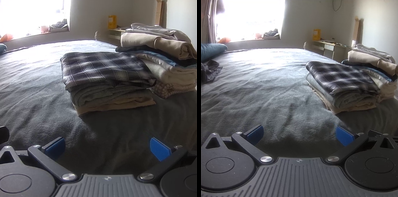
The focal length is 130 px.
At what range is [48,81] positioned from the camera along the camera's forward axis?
491 mm

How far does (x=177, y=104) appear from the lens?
379 millimetres

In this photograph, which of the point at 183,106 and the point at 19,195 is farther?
the point at 183,106

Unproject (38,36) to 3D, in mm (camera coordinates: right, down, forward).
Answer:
(-1100, -1130, 2047)

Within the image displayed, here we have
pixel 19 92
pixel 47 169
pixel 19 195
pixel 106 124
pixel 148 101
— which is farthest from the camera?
pixel 19 92

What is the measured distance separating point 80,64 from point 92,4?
2.283 meters

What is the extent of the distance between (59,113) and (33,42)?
231.3 cm

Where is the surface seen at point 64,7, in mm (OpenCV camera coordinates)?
(-788, -2027, 2386)

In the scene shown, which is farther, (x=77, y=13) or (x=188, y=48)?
(x=77, y=13)

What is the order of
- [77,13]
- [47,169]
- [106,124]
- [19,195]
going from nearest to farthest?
[19,195] → [47,169] → [106,124] → [77,13]

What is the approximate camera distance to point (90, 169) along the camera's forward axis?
24.5 cm

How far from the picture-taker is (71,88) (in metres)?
0.291

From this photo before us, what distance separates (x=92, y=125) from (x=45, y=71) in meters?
0.456

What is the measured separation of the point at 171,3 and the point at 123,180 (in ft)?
7.196

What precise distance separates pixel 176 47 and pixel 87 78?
264 mm

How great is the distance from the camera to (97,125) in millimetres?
300

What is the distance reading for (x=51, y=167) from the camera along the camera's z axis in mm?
63

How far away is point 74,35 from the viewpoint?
87.61 inches

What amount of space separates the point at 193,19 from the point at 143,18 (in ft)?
3.380

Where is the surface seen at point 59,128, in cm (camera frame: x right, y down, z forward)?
(-8.8, 6.6, 28.9)

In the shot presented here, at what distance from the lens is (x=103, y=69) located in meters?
0.331

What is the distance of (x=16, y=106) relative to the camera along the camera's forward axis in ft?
1.149

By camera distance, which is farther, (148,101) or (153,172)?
(148,101)
